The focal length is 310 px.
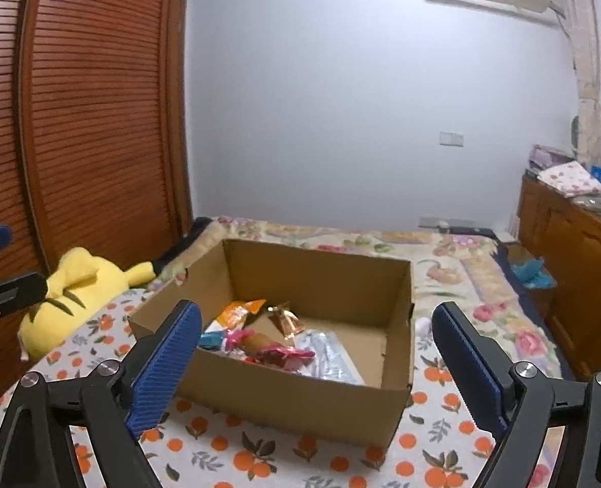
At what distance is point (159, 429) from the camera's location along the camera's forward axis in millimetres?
299

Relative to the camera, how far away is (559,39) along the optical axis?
125.8 cm

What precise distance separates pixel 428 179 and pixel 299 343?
1.848 metres

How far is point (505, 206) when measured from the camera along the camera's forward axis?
6.220 feet

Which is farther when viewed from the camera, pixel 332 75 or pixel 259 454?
pixel 332 75

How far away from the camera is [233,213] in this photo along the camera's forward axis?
2416 millimetres

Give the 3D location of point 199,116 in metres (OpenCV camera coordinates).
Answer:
(-0.775, -0.946, 2.135)

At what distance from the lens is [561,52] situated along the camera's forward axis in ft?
4.241

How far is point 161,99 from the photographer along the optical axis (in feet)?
3.703

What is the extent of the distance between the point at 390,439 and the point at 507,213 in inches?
86.58

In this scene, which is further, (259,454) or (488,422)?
(259,454)

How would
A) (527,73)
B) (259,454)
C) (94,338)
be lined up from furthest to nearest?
(527,73) > (94,338) > (259,454)

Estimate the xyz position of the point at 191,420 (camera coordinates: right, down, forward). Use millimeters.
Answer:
(-132, 215, 320)

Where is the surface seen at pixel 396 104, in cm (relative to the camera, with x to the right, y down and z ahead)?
(61.7, -89.1, 181.0)

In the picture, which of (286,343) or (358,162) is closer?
(286,343)

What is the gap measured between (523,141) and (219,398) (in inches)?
89.71

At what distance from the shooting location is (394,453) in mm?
276

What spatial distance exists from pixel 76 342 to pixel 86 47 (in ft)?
2.903

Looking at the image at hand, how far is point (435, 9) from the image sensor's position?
1458 mm

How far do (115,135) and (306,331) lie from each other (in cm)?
96.9

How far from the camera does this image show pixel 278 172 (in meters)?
2.187

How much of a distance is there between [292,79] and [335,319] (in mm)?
1849

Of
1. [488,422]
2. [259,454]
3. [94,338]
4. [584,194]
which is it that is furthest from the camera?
[584,194]
